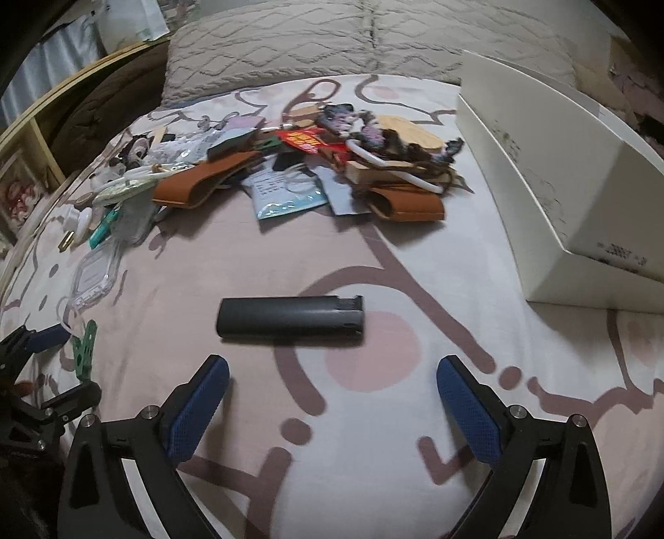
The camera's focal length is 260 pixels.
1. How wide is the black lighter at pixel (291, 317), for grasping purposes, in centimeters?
2.1
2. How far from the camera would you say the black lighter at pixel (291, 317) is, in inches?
4.8
